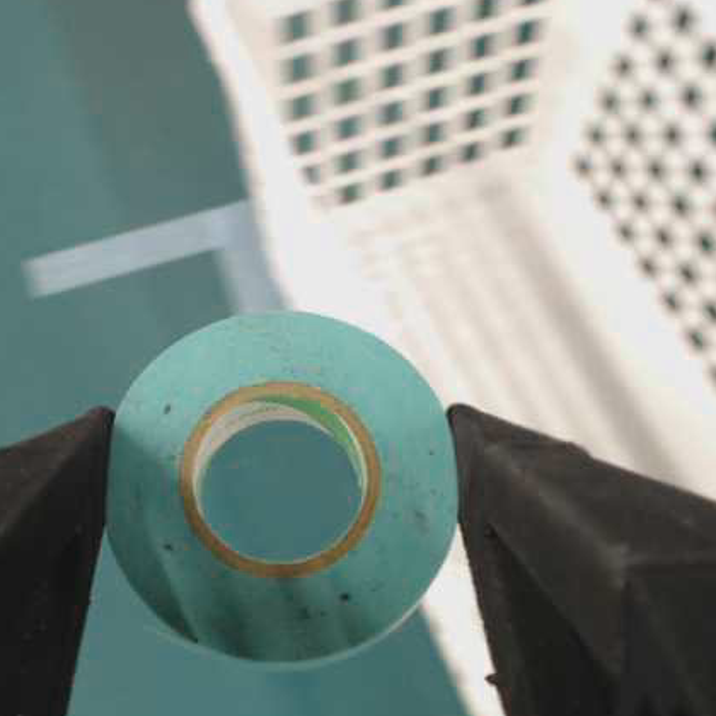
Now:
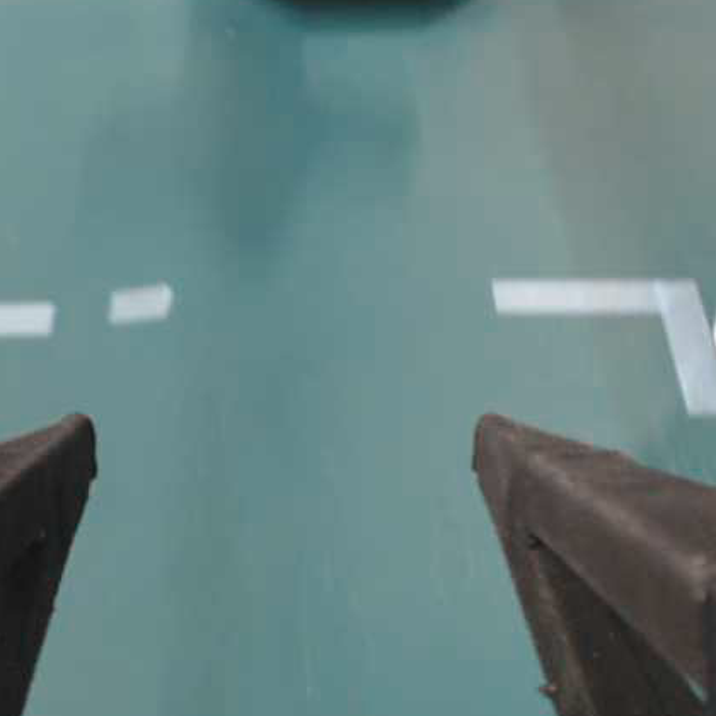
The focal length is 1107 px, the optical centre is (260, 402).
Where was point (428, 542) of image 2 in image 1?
hidden
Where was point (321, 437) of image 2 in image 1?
out of view
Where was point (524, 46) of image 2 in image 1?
out of view
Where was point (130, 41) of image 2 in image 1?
out of view
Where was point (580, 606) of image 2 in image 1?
on the gripper
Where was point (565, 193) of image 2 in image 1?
[93, 117]
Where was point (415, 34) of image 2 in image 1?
out of view
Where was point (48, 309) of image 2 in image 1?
out of view
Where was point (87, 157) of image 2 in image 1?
out of view
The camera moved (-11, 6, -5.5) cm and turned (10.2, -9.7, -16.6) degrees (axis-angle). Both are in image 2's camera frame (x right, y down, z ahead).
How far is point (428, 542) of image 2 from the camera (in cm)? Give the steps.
In image 1: hidden, so can't triangulate
Estimated depth ≈ 40.1 cm
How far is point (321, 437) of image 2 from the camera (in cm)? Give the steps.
In image 1: out of view, so can't triangulate
Estimated depth ≈ 43.5 cm
